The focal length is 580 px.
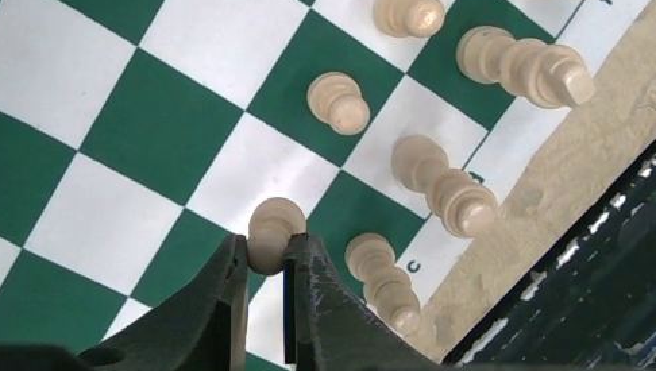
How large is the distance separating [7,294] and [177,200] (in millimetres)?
63

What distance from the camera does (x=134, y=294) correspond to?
7.57 inches

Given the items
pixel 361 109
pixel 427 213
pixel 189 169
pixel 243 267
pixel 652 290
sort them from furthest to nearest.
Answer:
1. pixel 652 290
2. pixel 427 213
3. pixel 189 169
4. pixel 361 109
5. pixel 243 267

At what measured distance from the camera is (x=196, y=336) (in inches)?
3.29

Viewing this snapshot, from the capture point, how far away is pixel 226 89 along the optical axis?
0.174m

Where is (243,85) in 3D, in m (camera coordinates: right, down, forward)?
(-0.026, -0.030, 0.174)

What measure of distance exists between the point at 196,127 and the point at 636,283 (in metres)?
0.177

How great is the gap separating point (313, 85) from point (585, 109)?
0.097 meters

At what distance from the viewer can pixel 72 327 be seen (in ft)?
0.630

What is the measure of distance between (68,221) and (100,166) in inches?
0.83

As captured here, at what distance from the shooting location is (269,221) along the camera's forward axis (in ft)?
0.501

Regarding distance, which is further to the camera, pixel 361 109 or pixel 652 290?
pixel 652 290

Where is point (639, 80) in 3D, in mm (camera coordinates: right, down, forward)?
(108, -37, 202)

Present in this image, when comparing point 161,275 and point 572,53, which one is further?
point 161,275

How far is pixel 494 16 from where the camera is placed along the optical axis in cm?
18.2

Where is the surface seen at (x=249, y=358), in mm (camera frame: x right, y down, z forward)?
(-28, 61, 210)

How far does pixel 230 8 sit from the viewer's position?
16.5 cm

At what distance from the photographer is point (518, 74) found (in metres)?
0.150

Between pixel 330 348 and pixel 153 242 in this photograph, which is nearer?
pixel 330 348

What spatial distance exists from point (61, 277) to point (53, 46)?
0.074 m

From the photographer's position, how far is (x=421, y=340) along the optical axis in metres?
0.224

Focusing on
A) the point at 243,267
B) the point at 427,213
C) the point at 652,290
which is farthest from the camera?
the point at 652,290

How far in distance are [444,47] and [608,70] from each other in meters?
0.061
